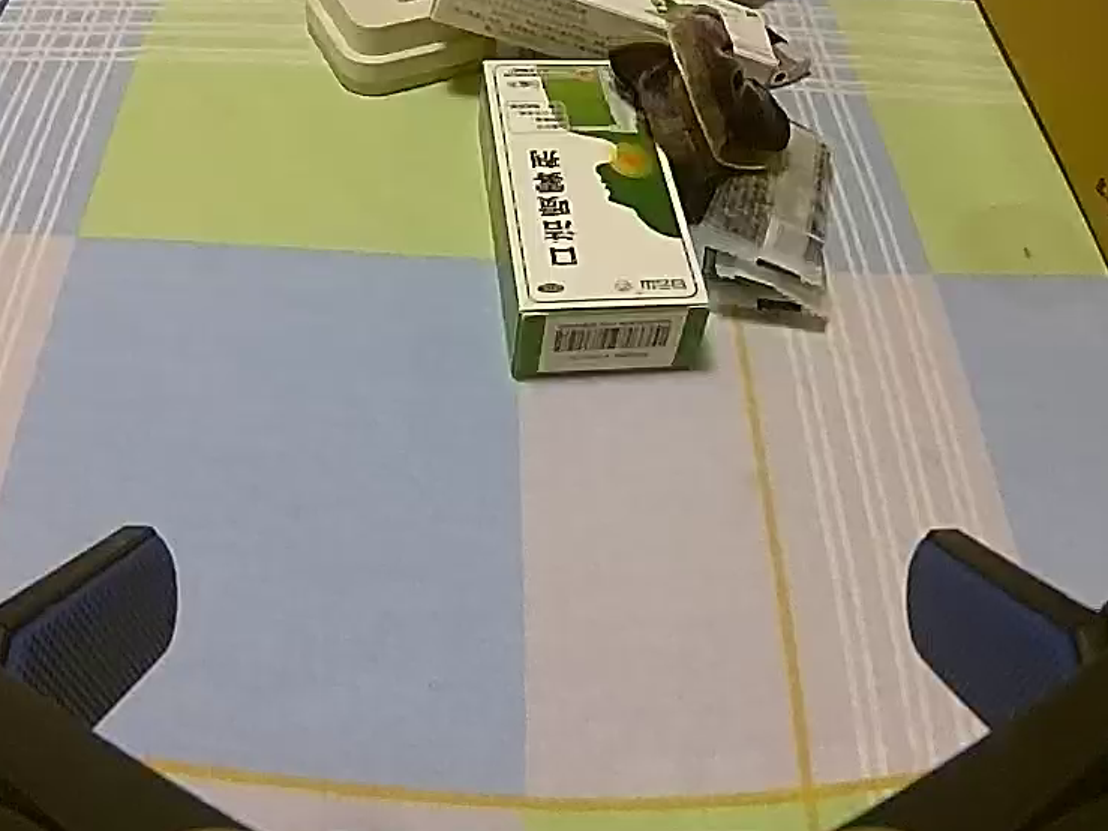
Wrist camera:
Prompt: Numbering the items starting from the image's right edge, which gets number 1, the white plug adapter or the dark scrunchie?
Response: The dark scrunchie.

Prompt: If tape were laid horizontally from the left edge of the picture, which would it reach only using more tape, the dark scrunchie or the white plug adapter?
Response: The dark scrunchie.

